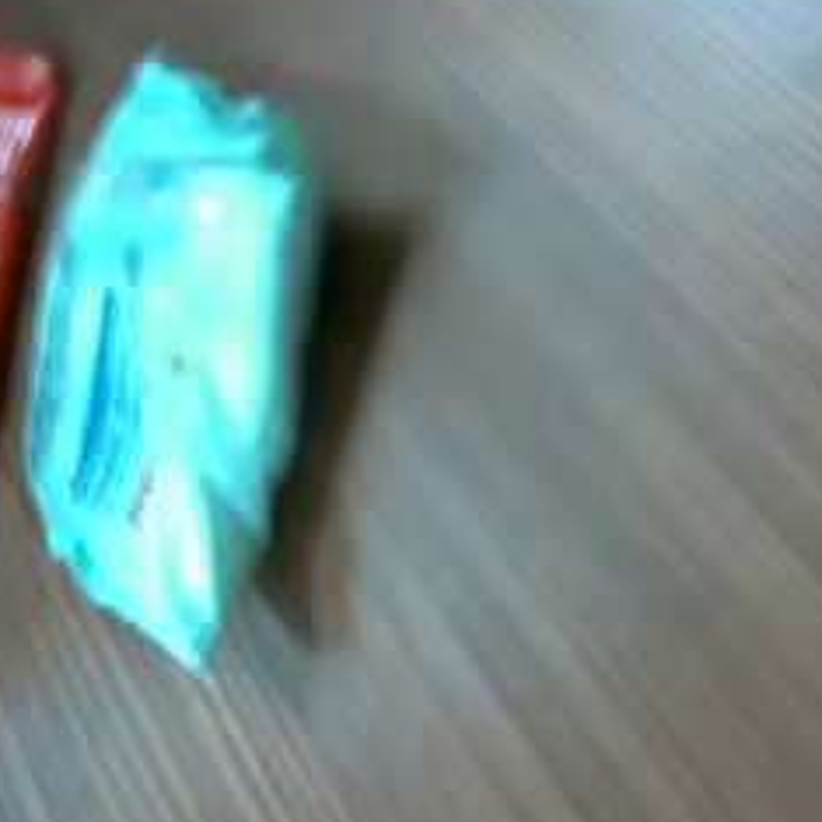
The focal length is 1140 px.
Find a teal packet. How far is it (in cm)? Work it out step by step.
Pixel: (180, 285)
Edges: (137, 627), (202, 79)
Apparent size = sqrt((202 - 137)^2 + (627 - 79)^2) = 552 px
Actual size: about 11.9 cm
Depth = focal length * actual size / apparent size = 1140 * 11.9 / 552 = 24.6 cm
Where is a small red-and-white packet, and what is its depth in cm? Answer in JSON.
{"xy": [15, 78], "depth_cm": 32.0}
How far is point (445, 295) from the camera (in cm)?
23.3
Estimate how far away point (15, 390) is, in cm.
32.4
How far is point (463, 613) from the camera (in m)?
0.225
